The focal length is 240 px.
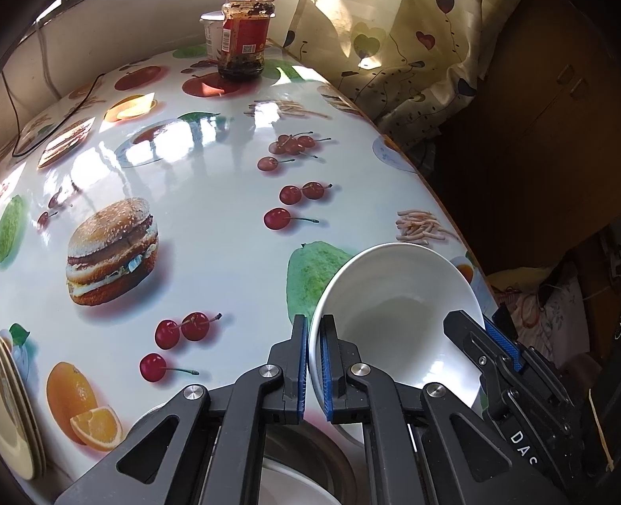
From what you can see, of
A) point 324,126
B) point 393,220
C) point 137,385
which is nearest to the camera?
point 137,385

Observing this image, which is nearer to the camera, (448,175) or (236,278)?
(236,278)

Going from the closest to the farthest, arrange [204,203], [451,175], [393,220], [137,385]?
[137,385] < [204,203] < [393,220] < [451,175]

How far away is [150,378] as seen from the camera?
115mm

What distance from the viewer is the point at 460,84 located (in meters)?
0.342

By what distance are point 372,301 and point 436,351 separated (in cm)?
5.9

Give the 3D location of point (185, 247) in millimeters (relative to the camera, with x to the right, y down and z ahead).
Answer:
(-89, -4, 157)

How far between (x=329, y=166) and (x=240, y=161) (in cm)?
8.2

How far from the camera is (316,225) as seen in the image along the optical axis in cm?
18.8

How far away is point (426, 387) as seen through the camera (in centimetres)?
6.4

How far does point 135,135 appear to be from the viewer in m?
0.187

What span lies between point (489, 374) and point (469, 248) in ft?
0.558

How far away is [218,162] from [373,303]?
170mm

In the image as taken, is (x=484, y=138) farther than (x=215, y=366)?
Yes

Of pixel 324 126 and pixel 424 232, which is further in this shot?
pixel 324 126

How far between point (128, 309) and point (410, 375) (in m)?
0.195

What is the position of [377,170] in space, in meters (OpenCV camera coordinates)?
(0.068, -0.083, 0.231)

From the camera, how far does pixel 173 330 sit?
0.436 feet

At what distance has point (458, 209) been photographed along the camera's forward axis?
0.790 meters

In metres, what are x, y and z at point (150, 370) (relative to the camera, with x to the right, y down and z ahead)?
(-0.103, 0.074, 0.118)

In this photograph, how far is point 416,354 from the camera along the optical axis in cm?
14.0

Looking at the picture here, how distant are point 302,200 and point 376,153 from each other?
112mm

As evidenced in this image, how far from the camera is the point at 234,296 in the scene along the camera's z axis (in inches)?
5.99
